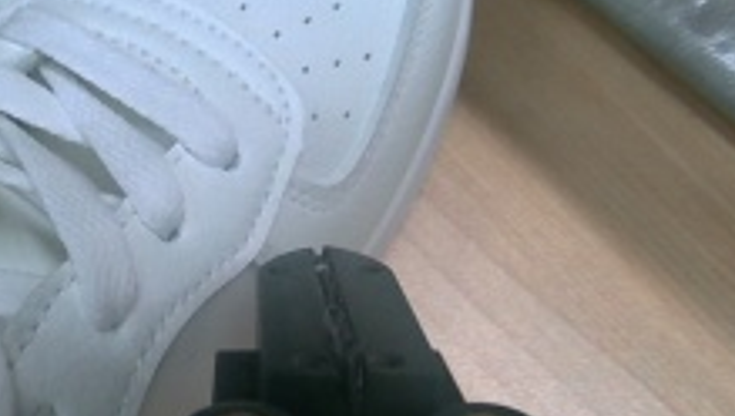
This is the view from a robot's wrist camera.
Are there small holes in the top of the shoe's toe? Yes, several small holes.
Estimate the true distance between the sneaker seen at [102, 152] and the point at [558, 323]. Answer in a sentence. The sneaker seen at [102, 152] and the point at [558, 323] sit about 120 millimeters from each other.
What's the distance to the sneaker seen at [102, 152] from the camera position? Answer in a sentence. Judging by eye, the sneaker seen at [102, 152] is 102 millimeters from the camera.
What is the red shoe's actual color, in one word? White.
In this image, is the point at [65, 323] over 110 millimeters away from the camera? No
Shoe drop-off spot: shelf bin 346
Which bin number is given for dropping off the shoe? The shoe should go in shelf bin 346.
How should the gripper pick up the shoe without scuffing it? Gently, with a light grip.
